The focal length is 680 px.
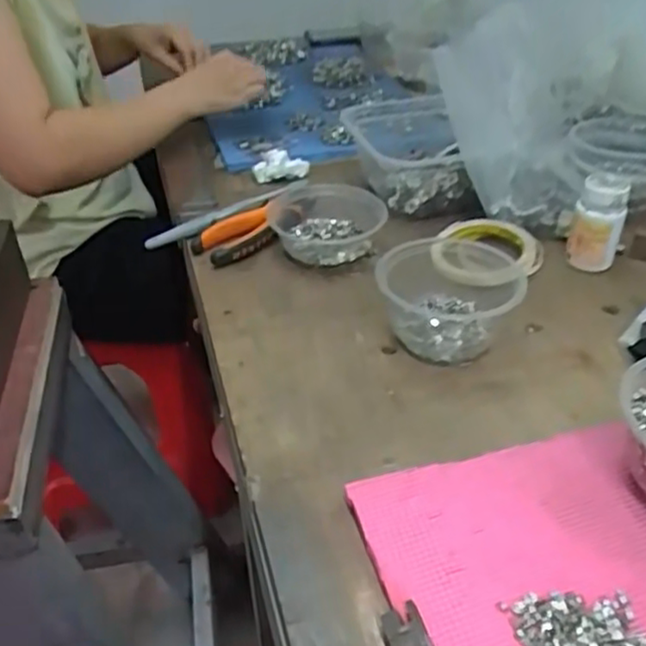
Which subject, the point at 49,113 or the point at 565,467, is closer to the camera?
the point at 565,467

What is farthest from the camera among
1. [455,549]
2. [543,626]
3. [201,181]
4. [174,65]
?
[174,65]

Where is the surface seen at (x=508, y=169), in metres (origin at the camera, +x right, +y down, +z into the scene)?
(0.184, -0.152, 0.677)

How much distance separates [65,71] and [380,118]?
0.447 meters

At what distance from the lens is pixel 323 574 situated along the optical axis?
0.399 metres

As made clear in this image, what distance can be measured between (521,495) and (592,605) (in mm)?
76

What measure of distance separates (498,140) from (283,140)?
0.301 meters

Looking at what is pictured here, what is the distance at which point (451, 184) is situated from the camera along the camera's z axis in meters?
0.699

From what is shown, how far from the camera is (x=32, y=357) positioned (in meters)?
0.610

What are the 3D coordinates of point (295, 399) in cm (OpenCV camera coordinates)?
(-2.0, 5.7, 50.8)

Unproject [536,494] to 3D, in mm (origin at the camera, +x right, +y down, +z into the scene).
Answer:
(133, 107, 427)

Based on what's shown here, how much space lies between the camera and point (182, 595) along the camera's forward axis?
1.160m

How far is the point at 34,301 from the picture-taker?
671 millimetres

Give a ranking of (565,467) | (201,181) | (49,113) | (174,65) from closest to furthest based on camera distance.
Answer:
1. (565,467)
2. (49,113)
3. (201,181)
4. (174,65)

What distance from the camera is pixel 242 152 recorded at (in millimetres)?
852

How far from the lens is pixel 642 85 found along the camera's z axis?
0.804 m

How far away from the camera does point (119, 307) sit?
3.050 feet

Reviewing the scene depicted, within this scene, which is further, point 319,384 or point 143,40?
point 143,40

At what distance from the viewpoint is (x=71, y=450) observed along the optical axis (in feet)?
2.789

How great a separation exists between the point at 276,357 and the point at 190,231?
0.209 metres

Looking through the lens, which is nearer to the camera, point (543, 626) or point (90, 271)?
point (543, 626)

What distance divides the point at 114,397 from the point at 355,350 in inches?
15.54

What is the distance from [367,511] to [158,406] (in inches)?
36.30
